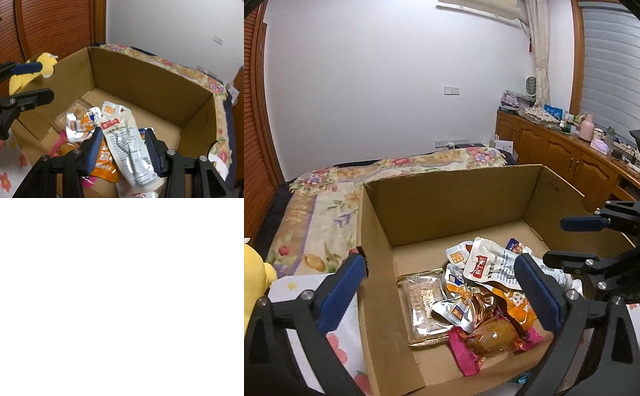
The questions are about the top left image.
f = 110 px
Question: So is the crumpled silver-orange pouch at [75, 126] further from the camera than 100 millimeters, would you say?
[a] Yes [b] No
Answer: a

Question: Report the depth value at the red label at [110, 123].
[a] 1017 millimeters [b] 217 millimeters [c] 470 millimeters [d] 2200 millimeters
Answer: b

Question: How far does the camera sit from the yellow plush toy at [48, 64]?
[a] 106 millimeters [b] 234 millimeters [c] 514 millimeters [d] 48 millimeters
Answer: c

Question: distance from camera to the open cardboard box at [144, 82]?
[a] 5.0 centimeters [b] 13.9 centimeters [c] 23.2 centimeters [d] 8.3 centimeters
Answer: c

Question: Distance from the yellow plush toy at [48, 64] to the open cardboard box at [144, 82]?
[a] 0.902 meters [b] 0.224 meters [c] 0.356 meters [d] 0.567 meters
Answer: d

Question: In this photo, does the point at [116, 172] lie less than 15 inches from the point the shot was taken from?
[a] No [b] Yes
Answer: b

